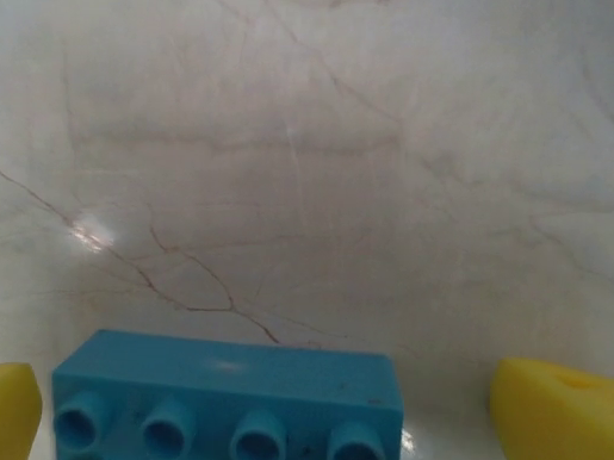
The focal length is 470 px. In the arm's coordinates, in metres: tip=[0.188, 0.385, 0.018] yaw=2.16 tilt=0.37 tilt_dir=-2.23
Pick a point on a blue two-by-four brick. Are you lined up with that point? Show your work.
Blue two-by-four brick: pixel (227, 399)
Spot straight below the gripper: (263, 385)
Gap right in the image: about -0.005 m
Gap up in the image: about 0.003 m
Image right, in the arm's axes = (cos(yaw), sin(yaw)) = (cos(2.16), sin(2.16)) = (-0.556, 0.831)
Image up, in the arm's axes = (-sin(yaw), cos(yaw)) = (-0.831, -0.556)
Move = gap right * image right + gap up * image up = -0.005 * (-0.556, 0.831) + 0.003 * (-0.831, -0.556) = (0.000, -0.006) m
New position = tip + move = (0.188, 0.385) + (0.000, -0.006) = (0.188, 0.379) m
Distance to move = sqrt(0.000^2 + (-0.006)^2) = 0.006 m
Lined up (within 0.02 m)? 0.006 < 0.02, so yes
